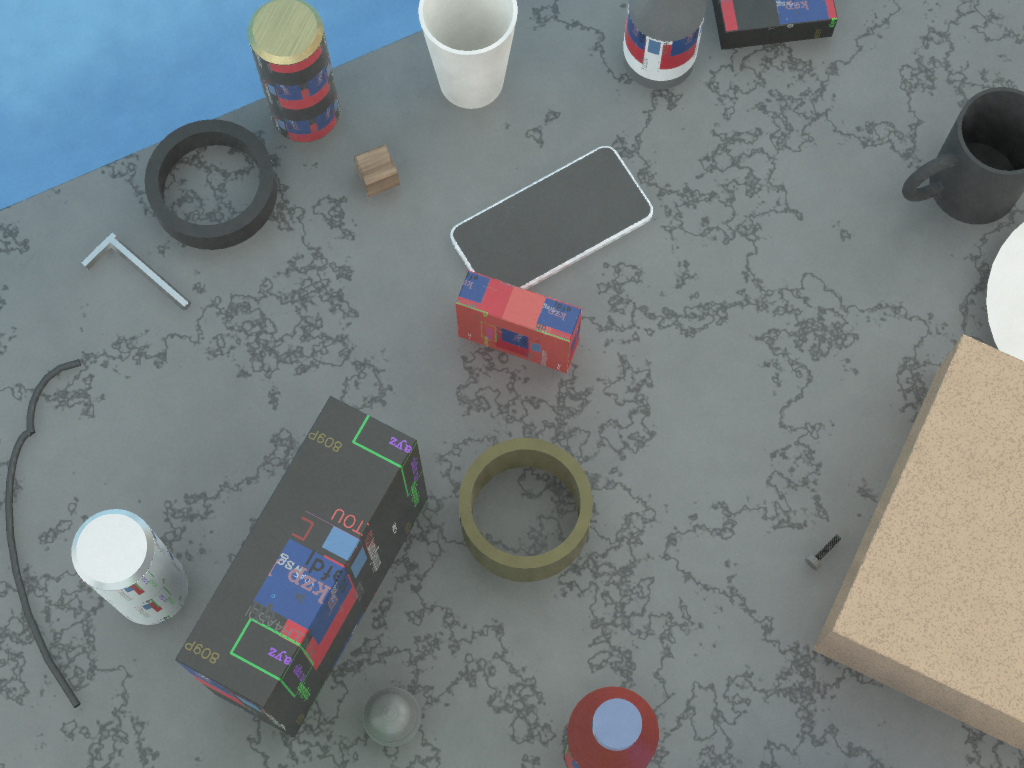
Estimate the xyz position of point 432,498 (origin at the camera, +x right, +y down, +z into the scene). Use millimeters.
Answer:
(-57, 82, 1295)

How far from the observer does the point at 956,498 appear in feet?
3.98

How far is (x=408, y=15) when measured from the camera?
5.563 feet

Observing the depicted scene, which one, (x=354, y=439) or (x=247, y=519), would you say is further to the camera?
(x=247, y=519)

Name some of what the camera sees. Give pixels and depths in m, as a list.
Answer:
- can (129, 566): 1.144 m
- hex key (138, 265): 1.341 m

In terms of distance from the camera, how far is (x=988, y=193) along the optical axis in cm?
130.4

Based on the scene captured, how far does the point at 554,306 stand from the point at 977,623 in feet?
1.17

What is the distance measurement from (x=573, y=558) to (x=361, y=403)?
0.19 meters

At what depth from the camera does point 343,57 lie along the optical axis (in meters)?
1.71

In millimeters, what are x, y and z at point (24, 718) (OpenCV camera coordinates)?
(-337, 232, 1248)

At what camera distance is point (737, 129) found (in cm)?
138.2

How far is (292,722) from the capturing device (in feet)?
3.96

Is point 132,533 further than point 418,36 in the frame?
No

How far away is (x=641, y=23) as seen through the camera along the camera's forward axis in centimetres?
131.0

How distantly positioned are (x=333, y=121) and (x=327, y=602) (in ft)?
1.37

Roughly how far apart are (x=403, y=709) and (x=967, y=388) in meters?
0.44

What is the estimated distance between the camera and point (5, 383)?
52.03 inches

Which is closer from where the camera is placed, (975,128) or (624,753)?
(624,753)
